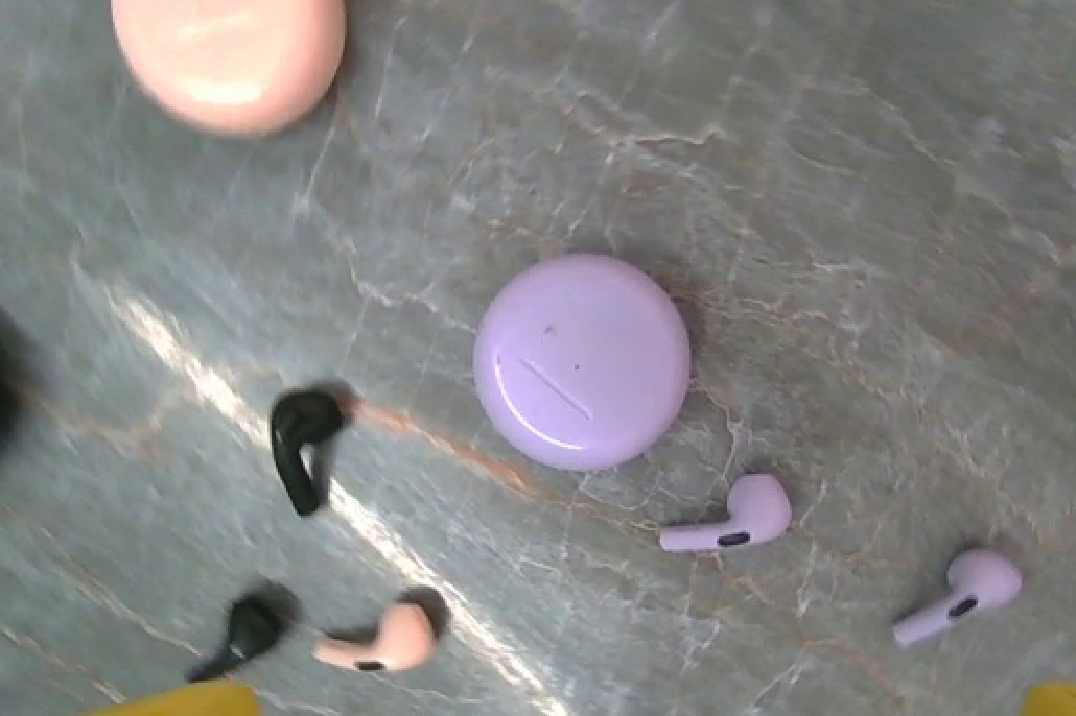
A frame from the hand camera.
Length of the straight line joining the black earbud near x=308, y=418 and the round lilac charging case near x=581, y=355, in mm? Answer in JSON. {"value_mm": 71}
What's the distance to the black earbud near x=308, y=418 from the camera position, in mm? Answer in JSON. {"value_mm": 198}
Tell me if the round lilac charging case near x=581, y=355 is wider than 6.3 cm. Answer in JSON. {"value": false}
